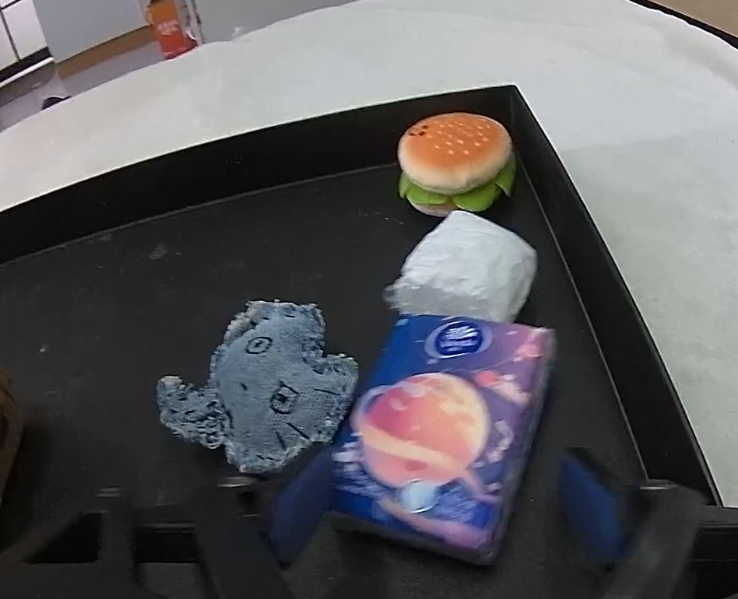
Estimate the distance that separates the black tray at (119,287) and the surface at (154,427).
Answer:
It comes to 91 mm.
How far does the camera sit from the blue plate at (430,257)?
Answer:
I can't see the blue plate here.
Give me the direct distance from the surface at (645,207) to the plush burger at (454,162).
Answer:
That's roughly 84 mm.
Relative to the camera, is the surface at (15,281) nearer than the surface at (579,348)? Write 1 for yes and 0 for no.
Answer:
0
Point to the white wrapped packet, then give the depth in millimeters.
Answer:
(471,274), 178 mm
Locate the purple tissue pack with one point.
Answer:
(439,426)
